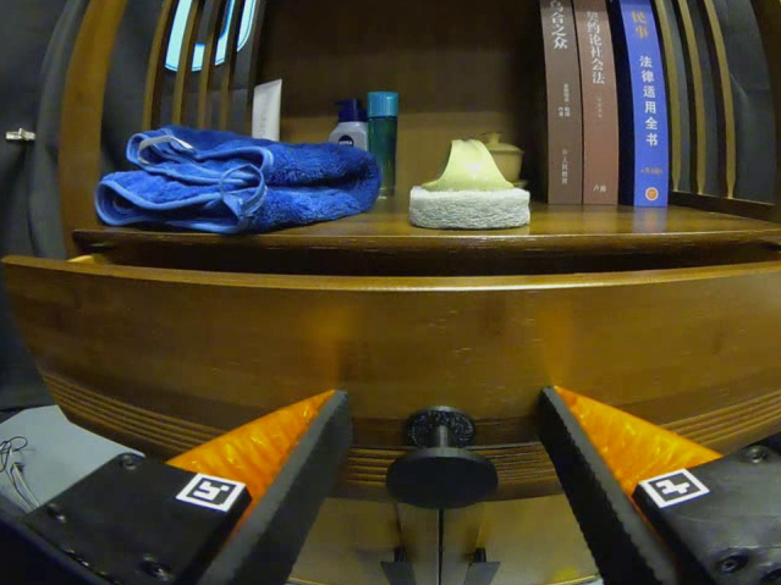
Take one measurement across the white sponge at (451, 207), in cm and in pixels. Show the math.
Real span: about 6.7 cm
Edges: (409, 206), (528, 209)
Span in pixels = sqrt((528 - 409)^2 + (209 - 206)^2) = 119 px
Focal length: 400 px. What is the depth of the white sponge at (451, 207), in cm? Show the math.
Distance = focal length * real span / span in pixels = 400 * 6.7 / 119 = 22.5 cm
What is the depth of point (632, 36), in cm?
33.3
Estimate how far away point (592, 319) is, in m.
0.135
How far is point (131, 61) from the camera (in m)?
0.719
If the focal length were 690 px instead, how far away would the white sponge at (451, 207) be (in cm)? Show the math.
Distance = focal length * real span / span in pixels = 690 * 6.7 / 119 = 38.8 cm
